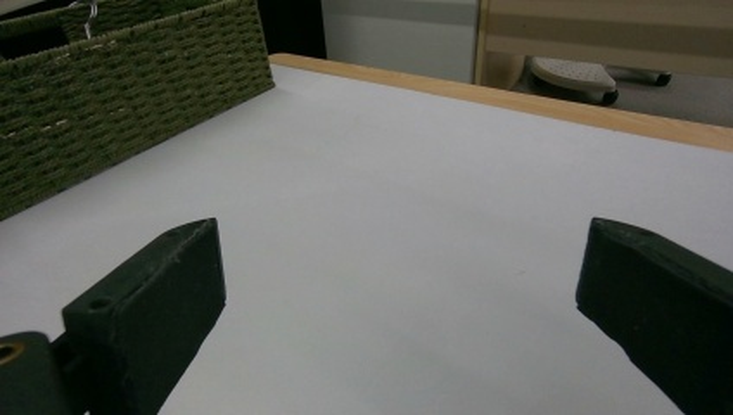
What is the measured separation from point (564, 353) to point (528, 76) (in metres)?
1.989

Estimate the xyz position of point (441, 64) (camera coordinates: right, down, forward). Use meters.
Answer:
(0.306, -0.574, 1.515)

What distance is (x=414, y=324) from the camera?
21.8 cm

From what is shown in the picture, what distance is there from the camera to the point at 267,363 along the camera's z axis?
20.7 centimetres

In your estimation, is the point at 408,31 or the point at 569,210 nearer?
the point at 569,210

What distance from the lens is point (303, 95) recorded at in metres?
0.502

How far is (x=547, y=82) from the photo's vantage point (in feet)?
6.017

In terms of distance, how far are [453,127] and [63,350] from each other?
381mm

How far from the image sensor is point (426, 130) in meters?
0.398

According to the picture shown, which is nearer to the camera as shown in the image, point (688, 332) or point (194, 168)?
point (688, 332)

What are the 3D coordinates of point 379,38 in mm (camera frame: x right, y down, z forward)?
(57, -709, 1581)

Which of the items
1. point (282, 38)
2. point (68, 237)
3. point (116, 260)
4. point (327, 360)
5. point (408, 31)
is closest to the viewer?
point (327, 360)

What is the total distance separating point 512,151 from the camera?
1.149 feet

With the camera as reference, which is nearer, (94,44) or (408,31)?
(94,44)

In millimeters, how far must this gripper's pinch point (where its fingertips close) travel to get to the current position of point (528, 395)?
130

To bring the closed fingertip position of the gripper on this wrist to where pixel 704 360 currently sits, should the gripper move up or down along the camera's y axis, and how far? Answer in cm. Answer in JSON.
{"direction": "down", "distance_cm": 2.0}

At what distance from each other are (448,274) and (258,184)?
19.6 centimetres

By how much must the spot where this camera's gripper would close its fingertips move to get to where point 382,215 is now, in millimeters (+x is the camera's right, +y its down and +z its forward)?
(5, 0, 184)

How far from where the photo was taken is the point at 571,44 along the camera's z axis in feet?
4.088

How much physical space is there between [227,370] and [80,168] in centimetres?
29.9

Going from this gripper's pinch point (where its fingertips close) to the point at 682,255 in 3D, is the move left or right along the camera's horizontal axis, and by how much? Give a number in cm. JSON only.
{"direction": "right", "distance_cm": 5.3}

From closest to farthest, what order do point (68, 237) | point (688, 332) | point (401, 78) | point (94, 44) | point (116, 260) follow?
point (688, 332), point (116, 260), point (68, 237), point (94, 44), point (401, 78)

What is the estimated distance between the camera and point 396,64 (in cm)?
161.2

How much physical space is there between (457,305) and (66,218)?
0.345 meters

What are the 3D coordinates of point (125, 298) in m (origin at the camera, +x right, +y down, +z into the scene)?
(-0.039, 0.015, 0.060)

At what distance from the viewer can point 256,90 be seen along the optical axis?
20.16 inches

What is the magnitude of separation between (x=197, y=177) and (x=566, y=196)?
33.1 centimetres
